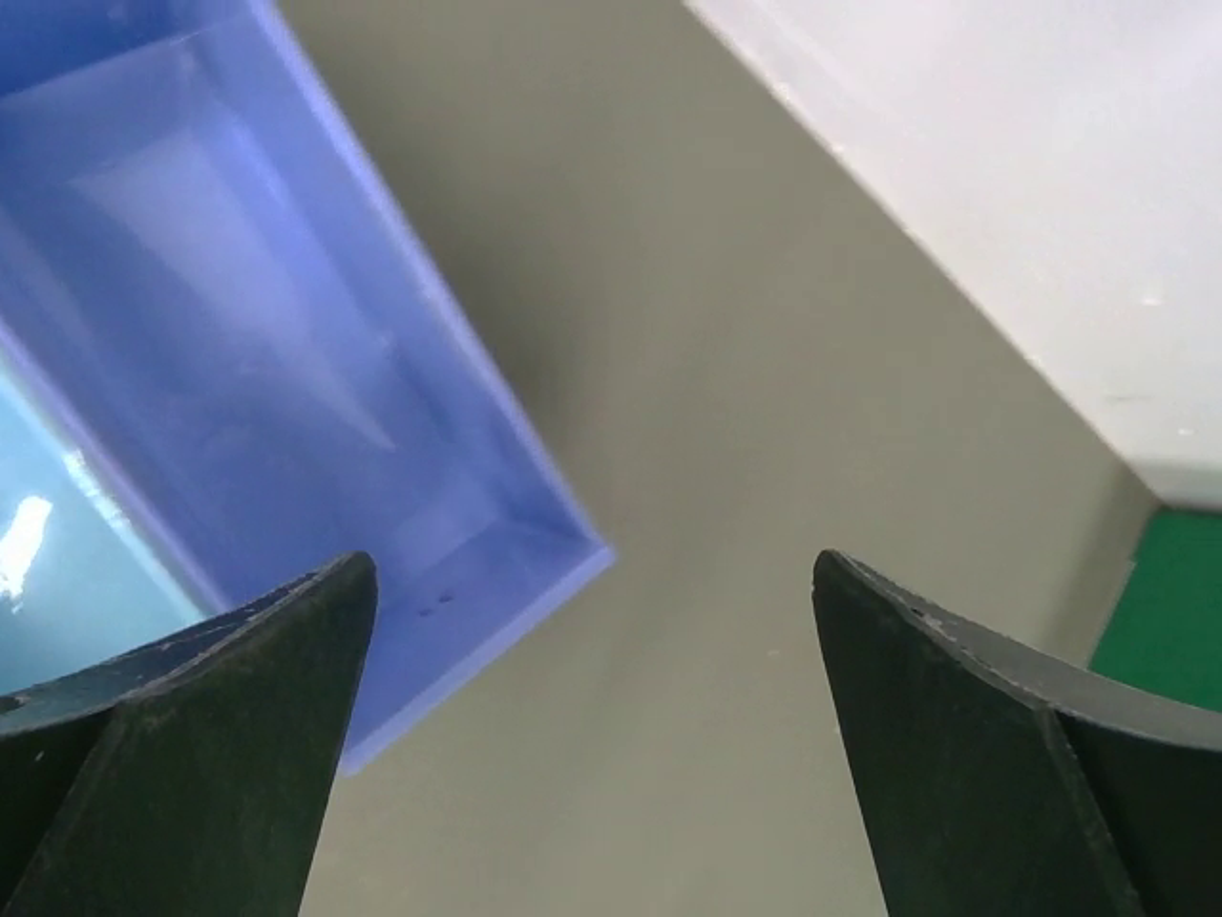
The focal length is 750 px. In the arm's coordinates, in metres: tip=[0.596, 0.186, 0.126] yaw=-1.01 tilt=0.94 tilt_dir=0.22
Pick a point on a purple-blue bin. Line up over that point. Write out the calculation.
Purple-blue bin: pixel (235, 333)
Where the gripper would land: (466, 524)
Gap right in the image: about -0.066 m
Gap up in the image: about 0.055 m
Image right, in the arm's axes = (cos(yaw), sin(yaw)) = (cos(-1.01), sin(-1.01)) = (0.532, -0.847)
Image up, in the arm's axes = (-sin(yaw), cos(yaw)) = (0.847, 0.532)
Move = gap right * image right + gap up * image up = -0.066 * (0.532, -0.847) + 0.055 * (0.847, 0.532) = (0.011, 0.085) m
Goal = tip + move = (0.596, 0.186) + (0.011, 0.085) = (0.607, 0.271) m
Length of the move = sqrt(0.011^2 + 0.085^2) = 0.086 m
Lined up before the move (within 0.02 m)? 0.086 >= 0.02, so no
